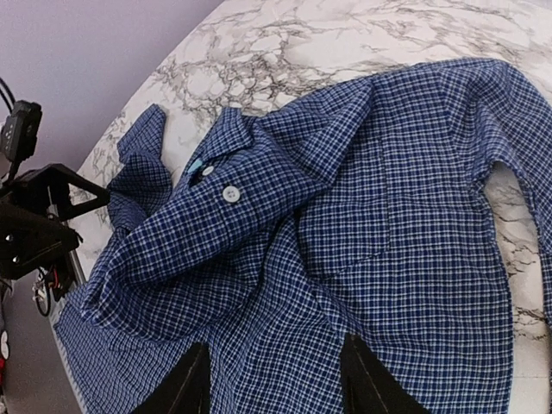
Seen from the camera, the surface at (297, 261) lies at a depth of 22.6 cm.
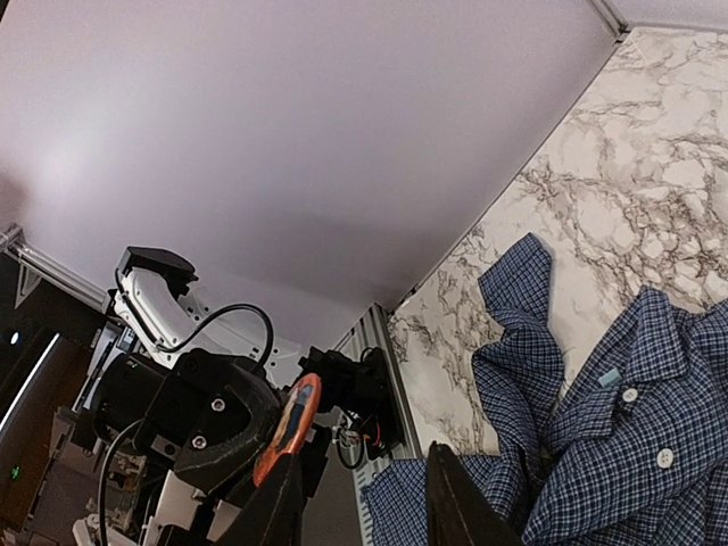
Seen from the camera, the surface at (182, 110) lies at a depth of 54.3 cm.
